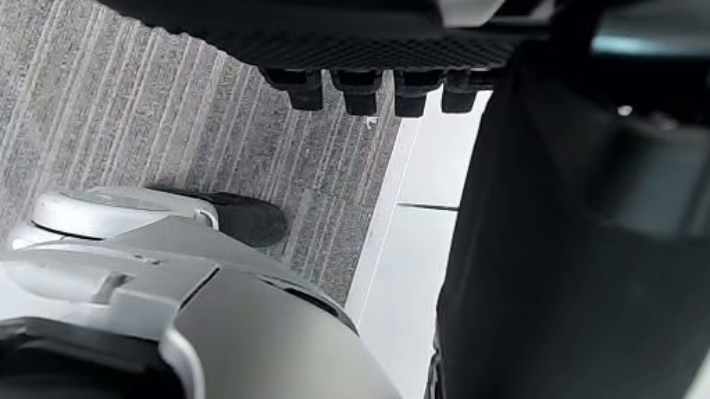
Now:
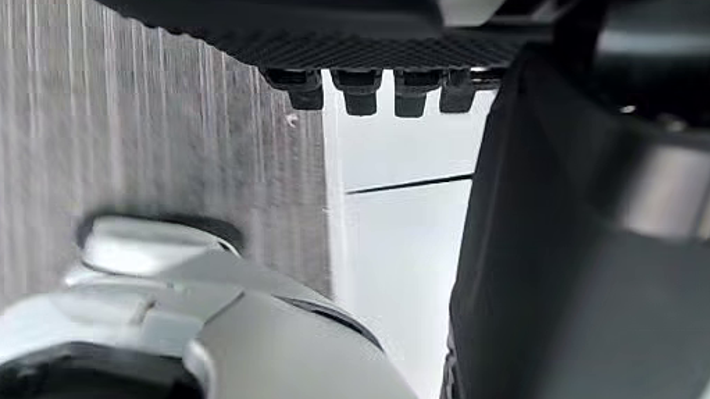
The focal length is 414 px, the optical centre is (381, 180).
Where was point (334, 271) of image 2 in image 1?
[357, 272]
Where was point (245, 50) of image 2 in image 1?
on the gripper
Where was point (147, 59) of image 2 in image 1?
hidden
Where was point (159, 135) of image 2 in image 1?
[250, 93]
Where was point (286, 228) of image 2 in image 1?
[330, 217]
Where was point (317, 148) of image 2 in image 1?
[383, 153]
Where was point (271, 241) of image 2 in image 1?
[312, 224]
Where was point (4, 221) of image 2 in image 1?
[91, 121]
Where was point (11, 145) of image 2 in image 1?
[123, 56]
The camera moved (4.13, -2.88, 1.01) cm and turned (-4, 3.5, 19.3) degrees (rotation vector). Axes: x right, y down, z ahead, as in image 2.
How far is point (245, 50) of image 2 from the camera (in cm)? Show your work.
In image 1: it moves with the camera, so can't triangulate
Depth ≈ 7.2 cm
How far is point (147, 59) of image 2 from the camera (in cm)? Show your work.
In image 1: hidden, so can't triangulate
Depth ≈ 55.6 cm
